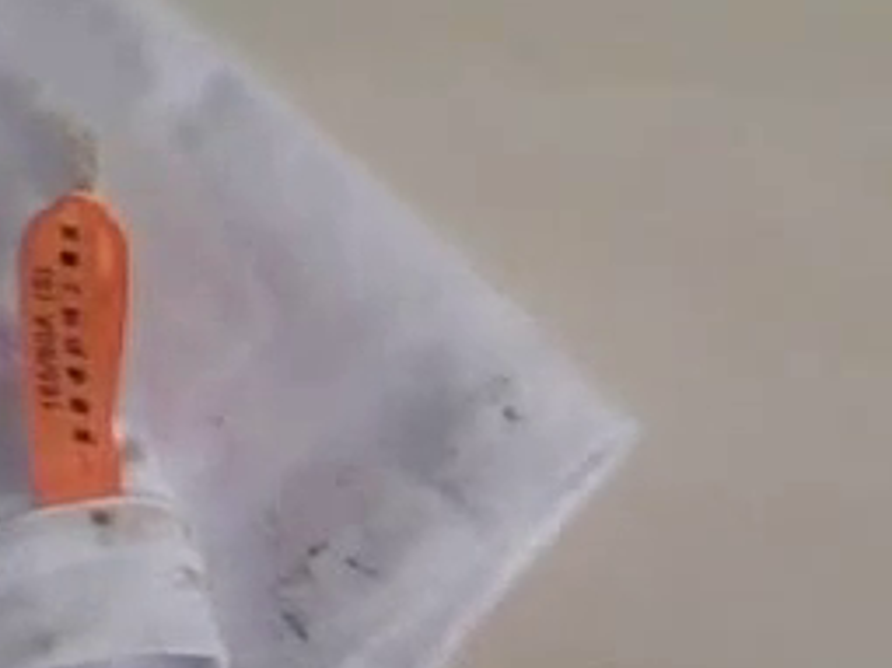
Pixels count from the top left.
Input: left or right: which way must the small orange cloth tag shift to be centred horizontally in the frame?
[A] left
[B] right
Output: [B]
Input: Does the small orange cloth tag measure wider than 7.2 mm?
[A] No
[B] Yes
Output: [B]
